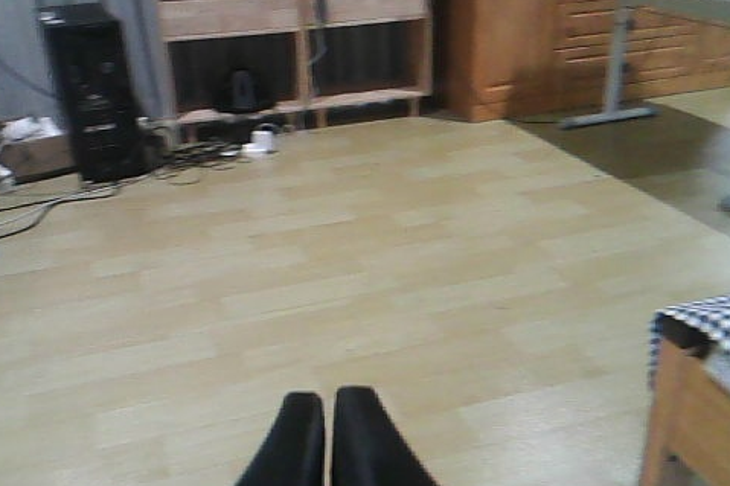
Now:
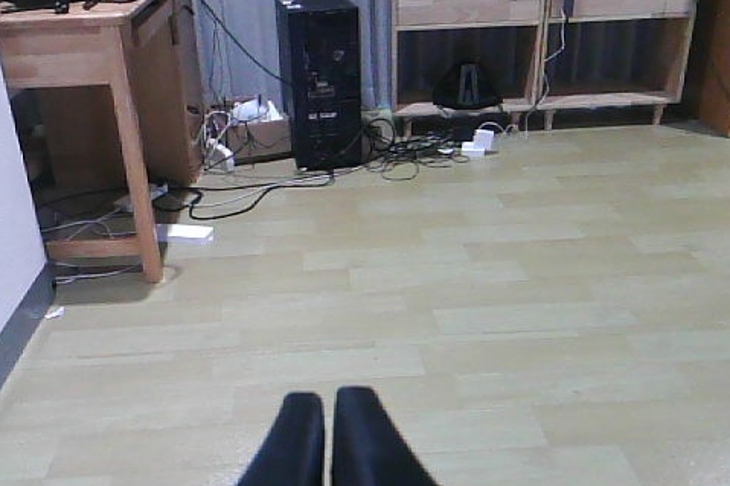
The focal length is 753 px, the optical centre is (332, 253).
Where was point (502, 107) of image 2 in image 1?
[277, 109]
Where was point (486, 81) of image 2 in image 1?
[262, 86]
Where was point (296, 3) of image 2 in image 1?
[57, 19]
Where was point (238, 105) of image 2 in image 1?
[10, 124]
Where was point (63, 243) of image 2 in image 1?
out of view
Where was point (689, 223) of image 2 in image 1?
[440, 197]
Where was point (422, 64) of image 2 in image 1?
[198, 73]
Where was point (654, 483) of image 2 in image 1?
[413, 413]
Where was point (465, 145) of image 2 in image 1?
[246, 147]
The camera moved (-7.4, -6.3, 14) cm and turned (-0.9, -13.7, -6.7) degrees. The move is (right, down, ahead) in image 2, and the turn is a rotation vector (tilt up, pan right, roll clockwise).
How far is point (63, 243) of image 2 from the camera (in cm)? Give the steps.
Same point in image 1: out of view, so can't triangulate
Depth ~ 205.5 cm
